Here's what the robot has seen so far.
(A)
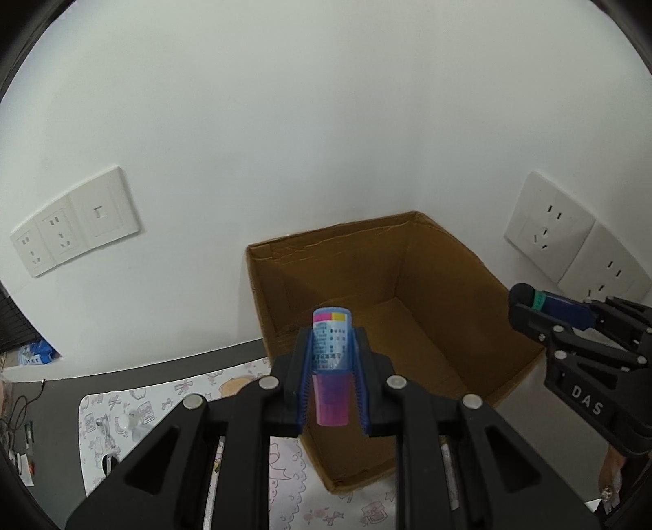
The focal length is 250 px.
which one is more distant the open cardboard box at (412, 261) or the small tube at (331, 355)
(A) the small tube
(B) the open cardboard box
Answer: B
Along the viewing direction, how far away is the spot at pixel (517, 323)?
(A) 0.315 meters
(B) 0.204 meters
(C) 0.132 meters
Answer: C
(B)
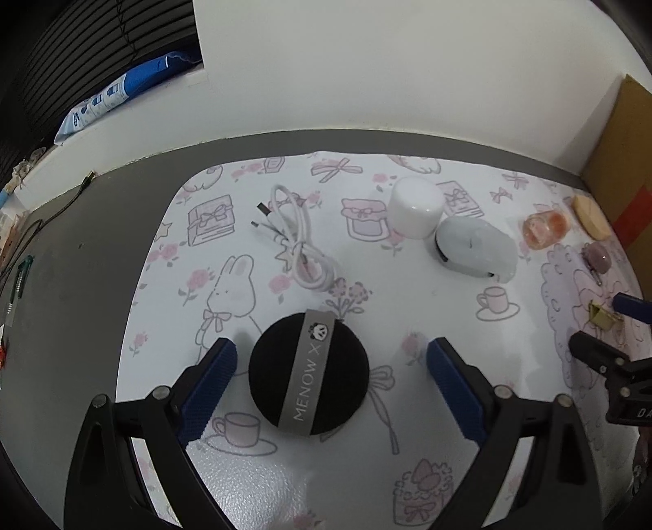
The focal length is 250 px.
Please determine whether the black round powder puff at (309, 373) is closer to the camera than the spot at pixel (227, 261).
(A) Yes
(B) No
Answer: A
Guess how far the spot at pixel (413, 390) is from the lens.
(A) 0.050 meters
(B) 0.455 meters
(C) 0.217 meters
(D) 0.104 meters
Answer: D
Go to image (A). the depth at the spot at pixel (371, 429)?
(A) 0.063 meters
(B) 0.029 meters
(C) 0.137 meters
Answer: A
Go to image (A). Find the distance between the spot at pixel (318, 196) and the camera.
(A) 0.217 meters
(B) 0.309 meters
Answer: B
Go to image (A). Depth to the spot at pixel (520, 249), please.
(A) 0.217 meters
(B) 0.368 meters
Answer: A
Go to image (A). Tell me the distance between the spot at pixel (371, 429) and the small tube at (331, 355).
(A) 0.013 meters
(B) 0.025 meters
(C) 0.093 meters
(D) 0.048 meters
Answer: D
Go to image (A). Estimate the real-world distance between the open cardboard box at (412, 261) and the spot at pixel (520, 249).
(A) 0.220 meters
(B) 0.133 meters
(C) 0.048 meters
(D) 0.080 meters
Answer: A
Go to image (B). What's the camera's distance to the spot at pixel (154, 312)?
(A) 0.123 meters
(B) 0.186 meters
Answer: A
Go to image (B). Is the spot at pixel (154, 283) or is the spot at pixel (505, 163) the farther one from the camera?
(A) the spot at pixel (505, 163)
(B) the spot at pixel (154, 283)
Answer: A
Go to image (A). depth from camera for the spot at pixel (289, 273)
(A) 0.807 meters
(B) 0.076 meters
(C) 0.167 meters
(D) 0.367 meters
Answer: D
